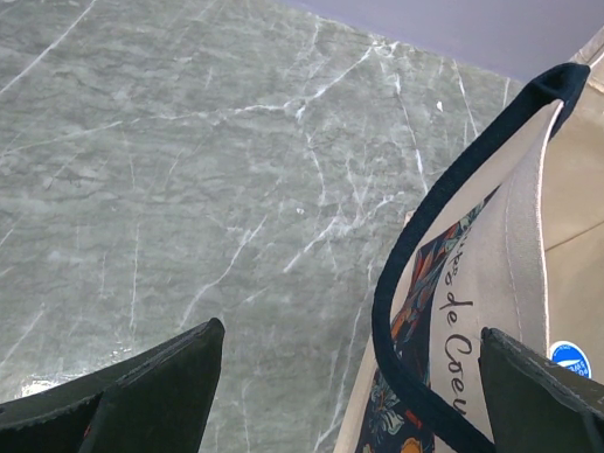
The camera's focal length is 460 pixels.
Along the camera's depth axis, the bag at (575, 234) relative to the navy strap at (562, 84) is farther.
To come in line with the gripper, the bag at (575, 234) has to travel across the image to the left.
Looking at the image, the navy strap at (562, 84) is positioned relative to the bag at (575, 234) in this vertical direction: up.
